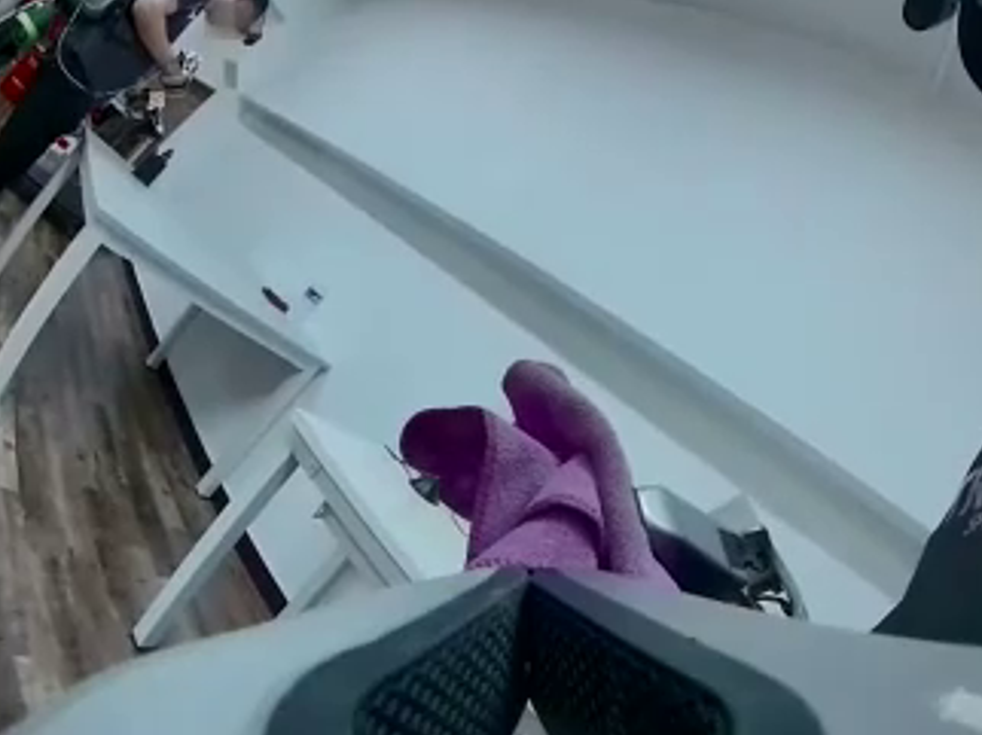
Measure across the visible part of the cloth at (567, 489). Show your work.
True size ≈ 6.2 cm
Edge pixels: (468, 543), (624, 459)
Size in the image = √((624 - 468)² + (543 - 459)²) = 177 px
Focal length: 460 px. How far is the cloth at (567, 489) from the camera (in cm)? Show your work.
Depth = focal length · true size / size in the image = 460 · 6.2 / 177 = 16.1 cm
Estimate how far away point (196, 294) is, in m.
1.093
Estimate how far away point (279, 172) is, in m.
2.261
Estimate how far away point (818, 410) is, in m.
1.002
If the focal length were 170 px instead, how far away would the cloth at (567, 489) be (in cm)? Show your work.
Depth = focal length · true size / size in the image = 170 · 6.2 / 177 = 6.0 cm
